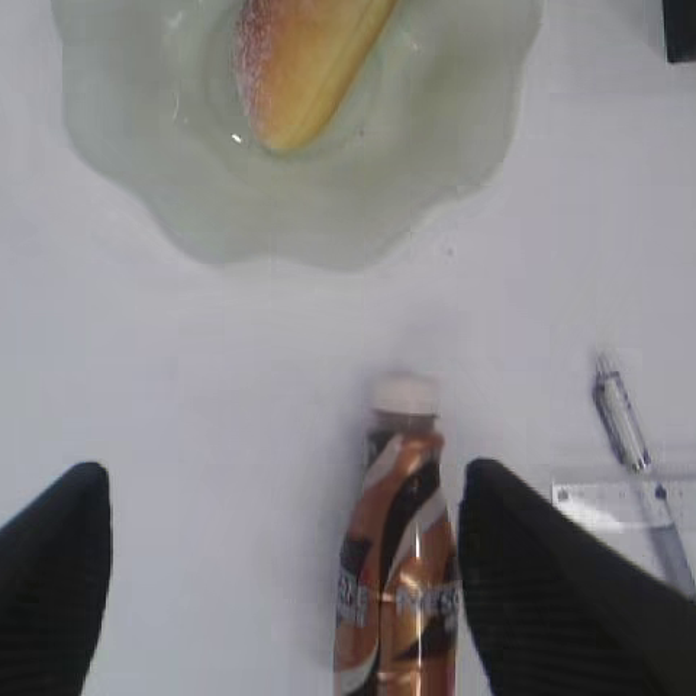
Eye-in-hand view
What is the longest measurement of the white cap (inches)? -> 1.2
Where along the depth axis is the bread, counting from the camera (inches)? -> 12.5
width check, the white cap vs 0.3 inches: is it wider -> yes
which one is more distant the ruler or the bottle -> ruler
How far does the white cap lie from the point of view of this shot (inches)? -> 13.3
